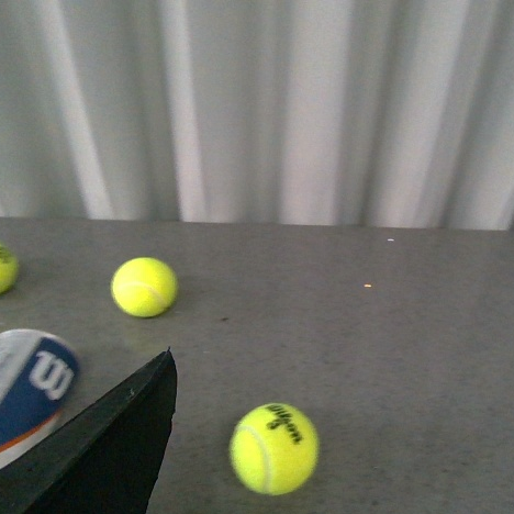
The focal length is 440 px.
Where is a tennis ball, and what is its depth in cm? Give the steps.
Pixel: (274, 442)
Edge pixels: (274, 403), (274, 494)
Size in pixels = 494 - 403 = 91 px
True size ≈ 6.6 cm
Depth = focal length × true size / size in pixels = 440 × 6.6 / 91 = 31.9 cm
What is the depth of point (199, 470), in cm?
36.0
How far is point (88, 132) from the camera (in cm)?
58.1
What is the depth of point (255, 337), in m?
0.491
